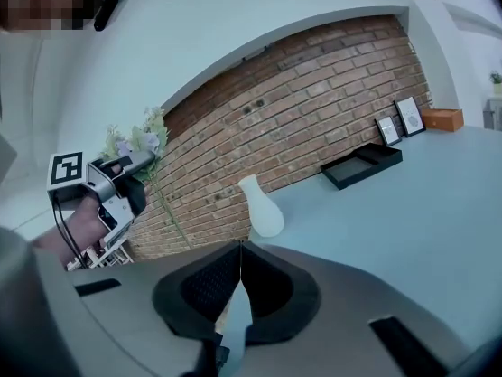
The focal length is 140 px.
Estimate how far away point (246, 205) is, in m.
0.81
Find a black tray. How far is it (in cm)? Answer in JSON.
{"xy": [363, 165], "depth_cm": 48.3}
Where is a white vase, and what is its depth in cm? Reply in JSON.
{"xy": [262, 207], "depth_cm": 40.4}
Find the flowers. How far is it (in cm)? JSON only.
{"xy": [142, 140], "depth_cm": 23.1}
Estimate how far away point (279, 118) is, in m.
0.63
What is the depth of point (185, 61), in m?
0.49
